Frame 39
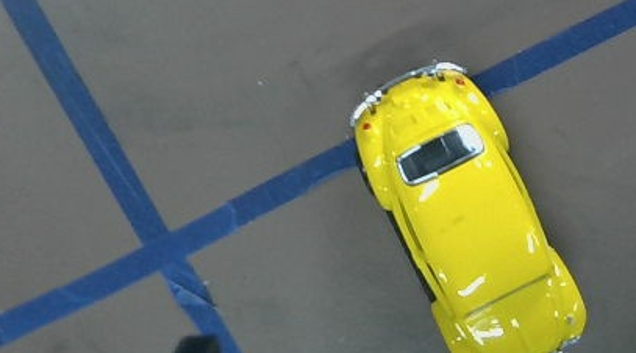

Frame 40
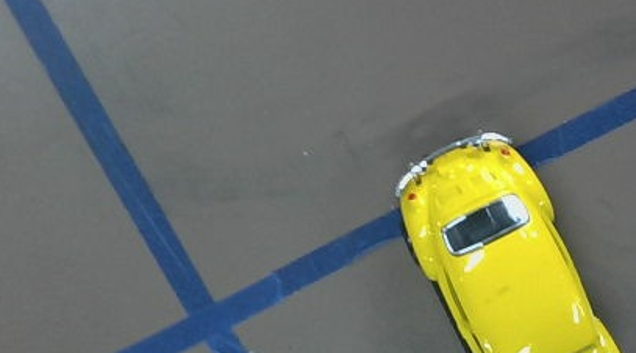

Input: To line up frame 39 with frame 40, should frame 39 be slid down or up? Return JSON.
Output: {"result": "down"}
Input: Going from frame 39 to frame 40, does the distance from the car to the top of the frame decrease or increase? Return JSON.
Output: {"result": "increase"}
